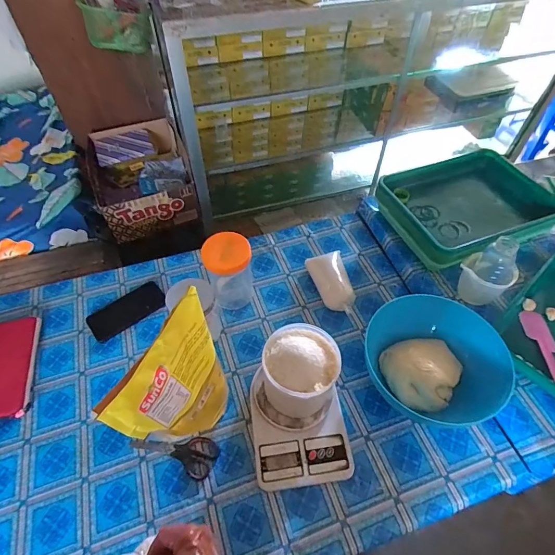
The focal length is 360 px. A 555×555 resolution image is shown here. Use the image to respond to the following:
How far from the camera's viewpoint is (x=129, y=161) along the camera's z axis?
1.309 meters

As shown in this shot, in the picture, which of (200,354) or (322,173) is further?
(322,173)

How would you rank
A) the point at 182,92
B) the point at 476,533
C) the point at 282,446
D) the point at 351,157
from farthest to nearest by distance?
the point at 351,157 > the point at 476,533 > the point at 182,92 > the point at 282,446

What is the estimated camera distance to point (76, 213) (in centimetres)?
117.9

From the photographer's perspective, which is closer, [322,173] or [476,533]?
[476,533]

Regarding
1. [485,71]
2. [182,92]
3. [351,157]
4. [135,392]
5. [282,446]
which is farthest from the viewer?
[351,157]

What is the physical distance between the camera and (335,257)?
2.716 feet

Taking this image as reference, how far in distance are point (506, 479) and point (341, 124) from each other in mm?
1330

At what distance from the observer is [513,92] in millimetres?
1432

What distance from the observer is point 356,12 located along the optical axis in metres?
1.165

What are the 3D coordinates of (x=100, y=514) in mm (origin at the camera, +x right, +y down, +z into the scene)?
(-279, 373, 566)

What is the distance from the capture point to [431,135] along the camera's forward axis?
6.518 ft

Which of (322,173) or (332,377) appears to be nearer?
(332,377)

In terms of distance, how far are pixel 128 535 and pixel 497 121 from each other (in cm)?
191.8

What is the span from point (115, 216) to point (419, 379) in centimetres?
98.1

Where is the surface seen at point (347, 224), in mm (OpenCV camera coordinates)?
(183, -140, 940)

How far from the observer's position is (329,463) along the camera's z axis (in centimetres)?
59.2

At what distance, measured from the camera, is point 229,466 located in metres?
0.609

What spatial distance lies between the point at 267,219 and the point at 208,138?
1.396ft

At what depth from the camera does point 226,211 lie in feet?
4.971

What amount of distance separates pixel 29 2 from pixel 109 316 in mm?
929

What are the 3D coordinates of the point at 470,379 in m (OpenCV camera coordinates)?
(0.345, 0.182, 0.641)

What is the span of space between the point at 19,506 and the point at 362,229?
2.870ft
